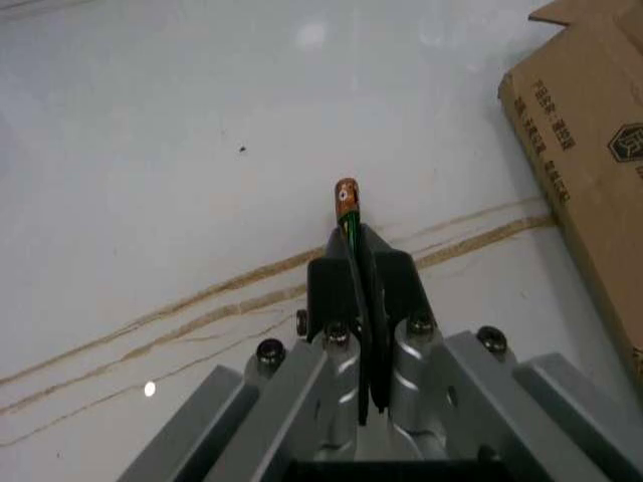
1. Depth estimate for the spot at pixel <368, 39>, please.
21.2 cm
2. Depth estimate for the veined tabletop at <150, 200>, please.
16.9 cm
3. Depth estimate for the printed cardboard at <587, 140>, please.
11.8 cm
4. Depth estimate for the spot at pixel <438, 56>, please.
19.1 cm
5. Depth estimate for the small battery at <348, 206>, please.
13.1 cm
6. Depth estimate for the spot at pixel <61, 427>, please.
11.8 cm
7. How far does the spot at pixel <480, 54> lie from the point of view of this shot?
18.5 cm
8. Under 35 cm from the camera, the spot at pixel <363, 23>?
yes
